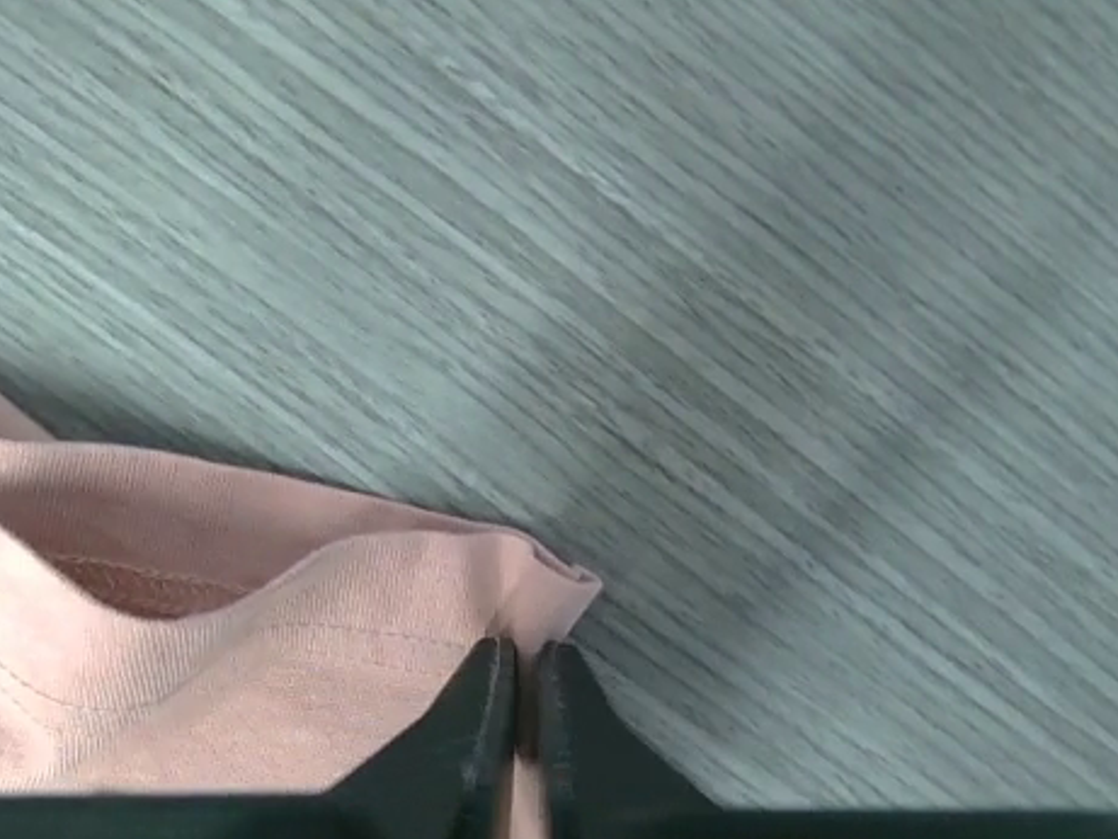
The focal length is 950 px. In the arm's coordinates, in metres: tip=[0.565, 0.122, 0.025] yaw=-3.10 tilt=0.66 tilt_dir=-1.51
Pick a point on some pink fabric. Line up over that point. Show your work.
Pink fabric: at (8, 609)
Going straight down, the gripper lands at: (524, 663)
Offset right in the image: about -0.079 m
Offset up in the image: about 0.009 m
Image right, in the arm's axes = (cos(yaw), sin(yaw)) = (cos(-3.10), sin(-3.10)) = (-0.999, -0.042)
Image up, in the arm's axes = (-sin(yaw), cos(yaw)) = (0.042, -0.999)
Move = offset right * image right + offset up * image up = -0.079 * (-0.999, -0.042) + 0.009 * (0.042, -0.999) = (0.079, -0.006) m
New position = tip + move = (0.565, 0.122) + (0.079, -0.006) = (0.644, 0.116) m
Length of the move = sqrt(0.079^2 + (-0.006)^2) = 0.079 m
Lined up before moving (within 0.02 m)? 0.079 >= 0.02, so no
